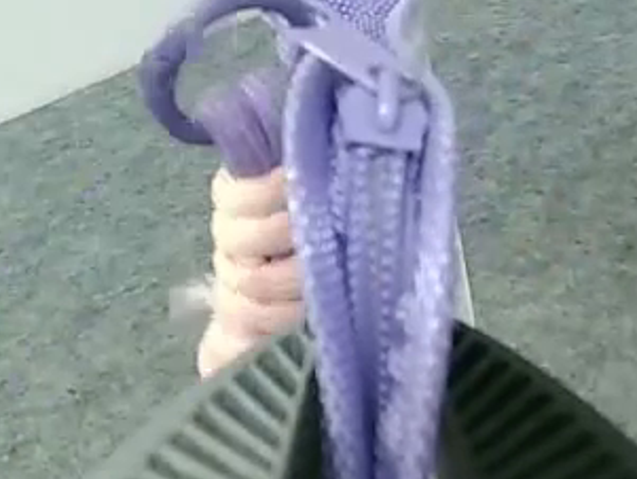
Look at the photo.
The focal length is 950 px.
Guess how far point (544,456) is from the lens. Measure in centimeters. ~10.1 cm
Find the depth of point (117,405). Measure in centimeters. ~38.1 cm
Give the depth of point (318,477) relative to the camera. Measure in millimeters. ~112 mm
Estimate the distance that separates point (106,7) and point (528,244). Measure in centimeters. ~28.5 cm
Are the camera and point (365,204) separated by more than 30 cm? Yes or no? no
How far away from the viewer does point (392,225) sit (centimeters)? ~11.7 cm
